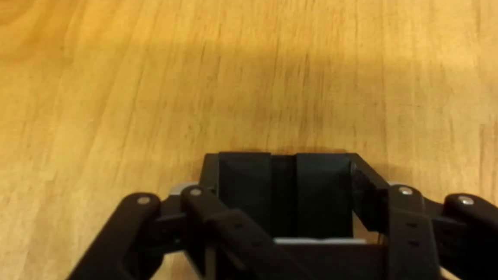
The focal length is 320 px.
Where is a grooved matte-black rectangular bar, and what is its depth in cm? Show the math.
Pixel: (322, 168)
Edges: (297, 196), (350, 195)
Apparent size = √((350 − 297)² + (196 − 195)²) = 53 px
True size ≈ 2.5 cm
Distance = focal length × true size / apparent size = 320 × 2.5 / 53 = 15.1 cm
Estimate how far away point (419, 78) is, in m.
0.179
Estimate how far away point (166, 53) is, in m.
0.186
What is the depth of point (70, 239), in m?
0.166
